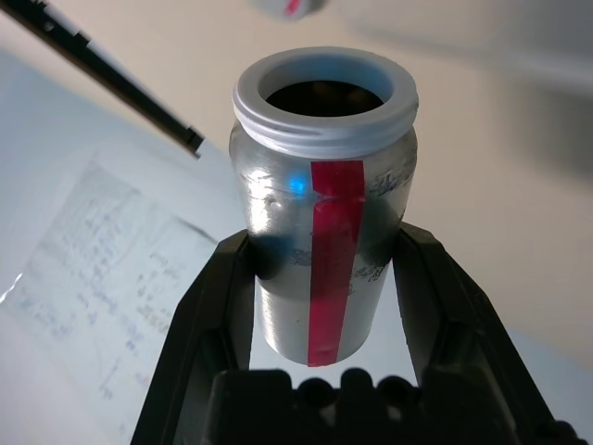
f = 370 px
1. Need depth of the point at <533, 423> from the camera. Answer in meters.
About 0.059 m
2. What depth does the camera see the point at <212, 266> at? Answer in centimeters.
About 9.8 cm
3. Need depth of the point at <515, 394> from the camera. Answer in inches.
About 2.5 in
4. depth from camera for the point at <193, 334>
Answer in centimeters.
About 7.9 cm
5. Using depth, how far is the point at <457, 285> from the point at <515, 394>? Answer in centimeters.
About 2.8 cm
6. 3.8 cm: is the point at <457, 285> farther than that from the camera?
Yes
